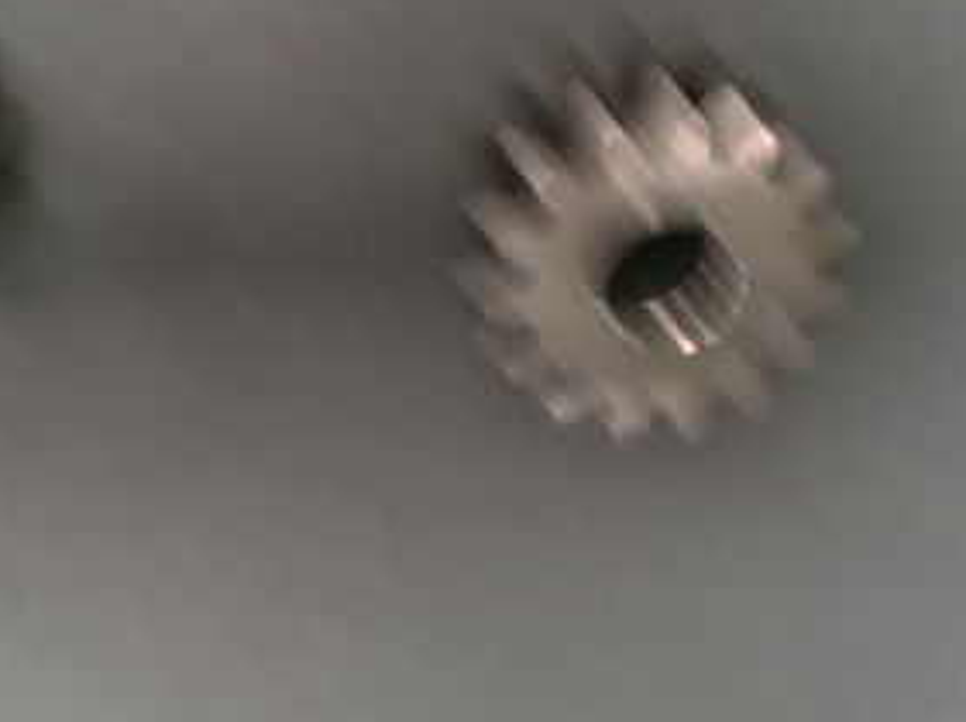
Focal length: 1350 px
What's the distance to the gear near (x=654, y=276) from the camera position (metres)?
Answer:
Roughly 0.16 metres from the viewpoint.
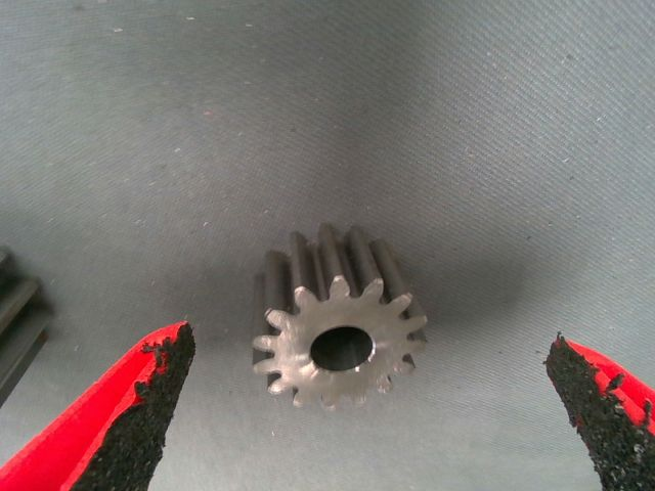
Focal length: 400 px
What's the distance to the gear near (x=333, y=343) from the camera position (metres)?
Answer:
Roughly 0.10 metres from the viewpoint.
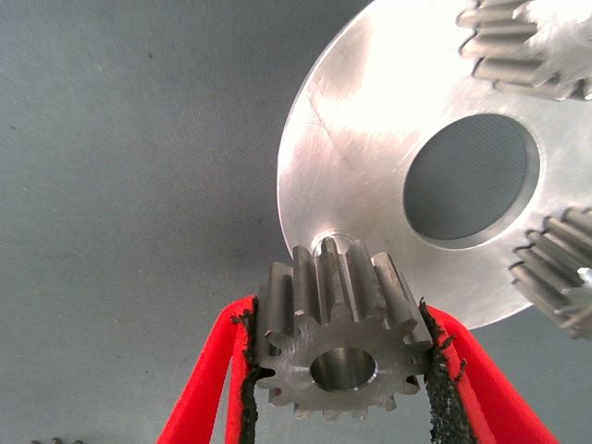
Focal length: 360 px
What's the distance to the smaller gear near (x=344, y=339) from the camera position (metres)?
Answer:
Roughly 0.08 metres from the viewpoint.
